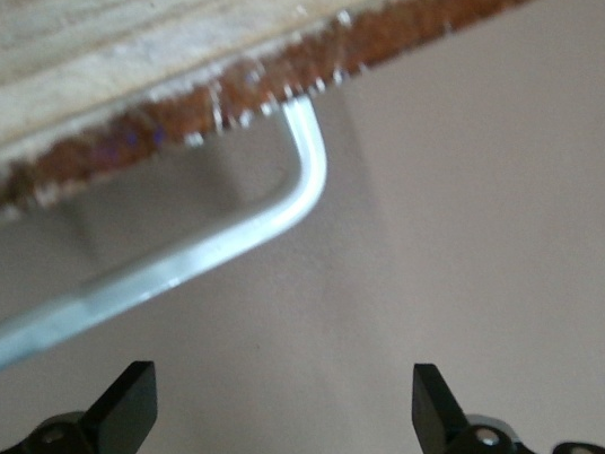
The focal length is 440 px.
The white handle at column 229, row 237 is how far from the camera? Around 165 millimeters
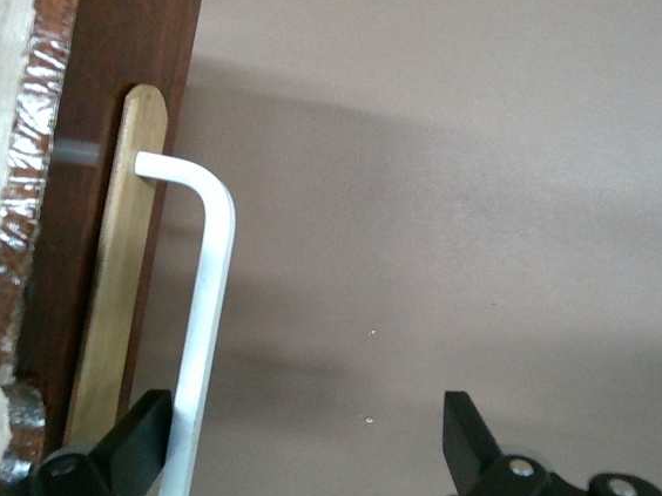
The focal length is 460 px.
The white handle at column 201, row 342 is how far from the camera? Around 139 millimeters
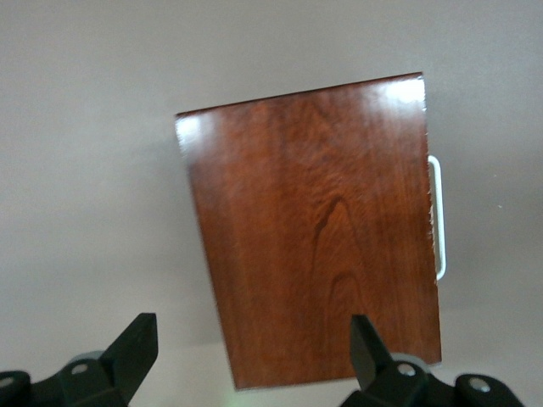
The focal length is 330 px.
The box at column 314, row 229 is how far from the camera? Around 366 millimeters
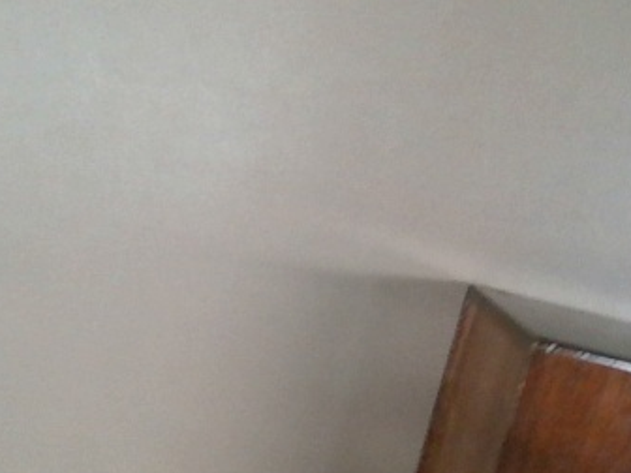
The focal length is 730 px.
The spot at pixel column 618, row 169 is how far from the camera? Around 571 millimeters
